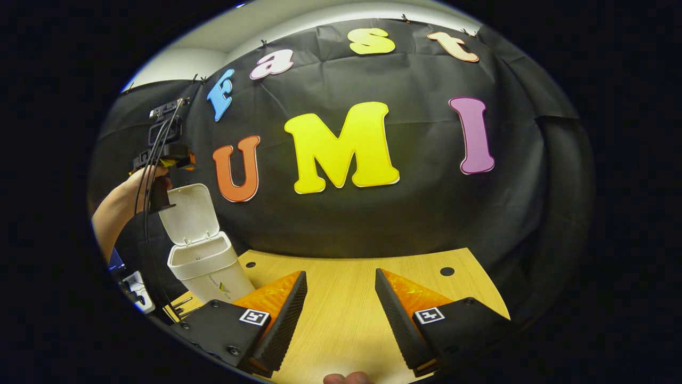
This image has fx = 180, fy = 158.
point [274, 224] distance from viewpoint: 26.5 in
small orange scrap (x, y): Not in this picture
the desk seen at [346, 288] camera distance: 20.5 in
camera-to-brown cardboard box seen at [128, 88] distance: Not visible
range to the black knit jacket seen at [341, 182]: Not visible
